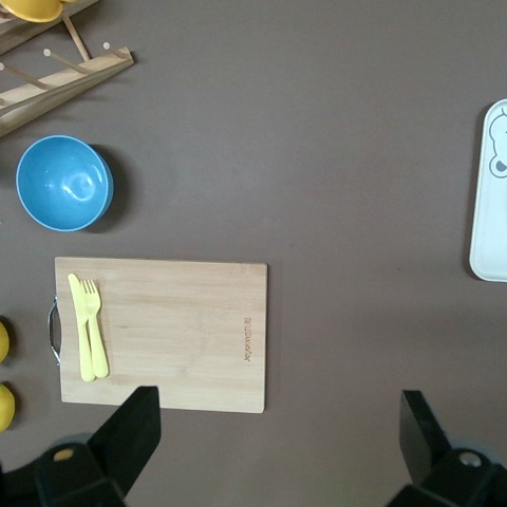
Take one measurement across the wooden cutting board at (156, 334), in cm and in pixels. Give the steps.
Actual size ≈ 32.4 cm
Endpoints: (61, 331), (264, 338)
Size in the image = sqrt((264 - 61)^2 + (338 - 331)^2) = 203 px
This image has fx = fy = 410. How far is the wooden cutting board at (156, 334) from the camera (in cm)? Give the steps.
Depth = focal length * actual size / size in the image = 410 * 32.4 / 203 = 65.4 cm
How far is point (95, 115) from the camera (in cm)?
61.5
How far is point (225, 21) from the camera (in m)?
0.593
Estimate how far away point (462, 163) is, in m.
0.607
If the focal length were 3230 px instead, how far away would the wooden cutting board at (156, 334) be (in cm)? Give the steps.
Depth = focal length * actual size / size in the image = 3230 * 32.4 / 203 = 515.5 cm
